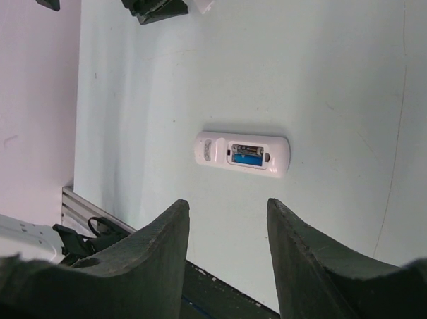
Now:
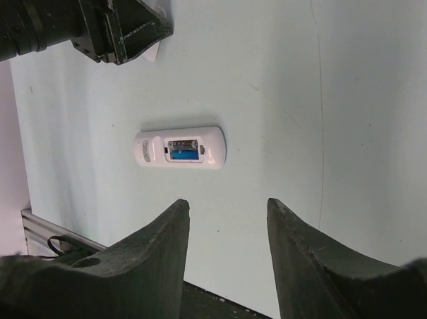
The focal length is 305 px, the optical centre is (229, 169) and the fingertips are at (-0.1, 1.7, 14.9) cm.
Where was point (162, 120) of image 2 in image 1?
[228, 123]
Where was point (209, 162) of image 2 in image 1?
[271, 170]
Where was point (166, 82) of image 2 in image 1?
[238, 88]
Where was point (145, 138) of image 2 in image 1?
[209, 138]
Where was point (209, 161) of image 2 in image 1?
[271, 169]
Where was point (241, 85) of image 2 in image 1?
[316, 102]
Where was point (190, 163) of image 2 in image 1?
[251, 168]
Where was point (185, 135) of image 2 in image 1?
[252, 141]
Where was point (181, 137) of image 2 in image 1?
[246, 142]
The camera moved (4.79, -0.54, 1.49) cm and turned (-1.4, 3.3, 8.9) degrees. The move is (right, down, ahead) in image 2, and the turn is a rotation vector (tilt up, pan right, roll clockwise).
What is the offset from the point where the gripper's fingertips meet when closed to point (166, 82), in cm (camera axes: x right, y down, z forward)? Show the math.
Same point in image 1: (238, 88)
Lens distortion: small
Corrected for the turn = (238, 88) rotated by (1.4, -3.3, -8.9) degrees = (207, 81)
Shift in x = 207 - 166 = 41 px
Pixels from centre = 207 - 229 = -22 px
Depth = (focal length * move right - pixels from centre * move ahead) / shift = (305 * 4.79 - (-22) * 1.49) / 41 = (1460.95 - (-32.78)) / 41 = 1493.73 / 41 = 36.4 cm
Right of the camera = (x - centre x) * depth / focal length = (166 - 229) * 36.4 / 305 = -7.5 cm
Down from the camera = (y - centre y) * depth / focal length = (82 - 169) * 36.4 / 305 = -10.4 cm
From the fingertips = (right, down, depth) - fingertips = (-7.5, -10.4, 36.4) - (-0.1, 1.7, 14.9) = (-7.4, -12.1, 21.5) cm
Would closing now pinch that exact spot? no
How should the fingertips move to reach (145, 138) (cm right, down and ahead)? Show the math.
Same point in image 1: (209, 138)
Lens distortion: small
Corrected for the turn = (209, 138) rotated by (1.4, -3.3, -8.9) degrees = (186, 135)
Shift in x = 186 - 145 = 41 px
Pixels from centre = 186 - 229 = -43 px
Depth = (focal length * move right - pixels from centre * move ahead) / shift = (305 * 4.79 - (-43) * 1.49) / 41 = (1460.95 - (-64.07)) / 41 = 1525.02 / 41 = 37.2 cm
Right of the camera = (x - centre x) * depth / focal length = (145 - 229) * 37.2 / 305 = -10.2 cm
Down from the camera = (y - centre y) * depth / focal length = (138 - 169) * 37.2 / 305 = -3.8 cm
From the fingertips = (right, down, depth) - fingertips = (-10.2, -3.8, 37.2) - (-0.1, 1.7, 14.9) = (-10.1, -5.5, 22.3) cm
Would closing now pinch that exact spot? no
